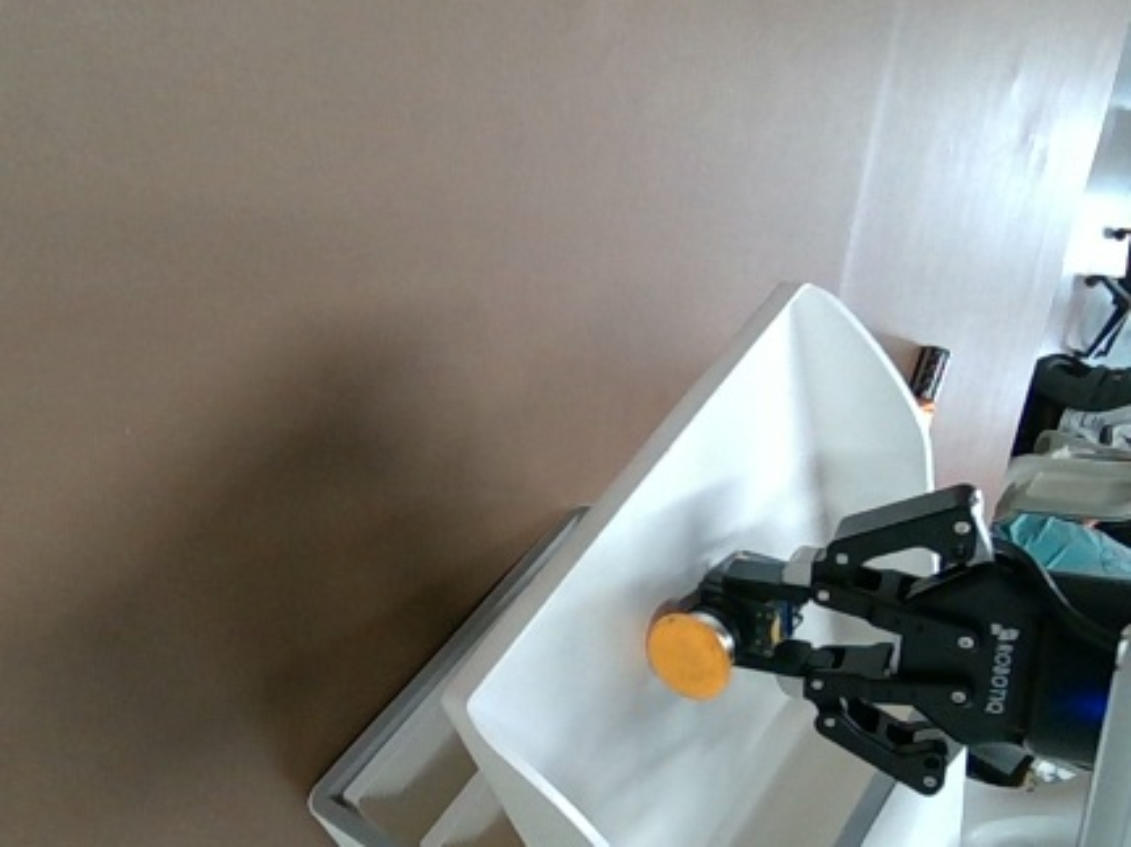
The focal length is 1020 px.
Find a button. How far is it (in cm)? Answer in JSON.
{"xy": [694, 654], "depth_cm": 42.0}
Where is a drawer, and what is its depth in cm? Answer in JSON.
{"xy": [715, 457], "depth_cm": 43.3}
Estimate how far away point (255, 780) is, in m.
0.574
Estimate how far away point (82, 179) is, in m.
0.405
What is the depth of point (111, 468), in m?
0.453
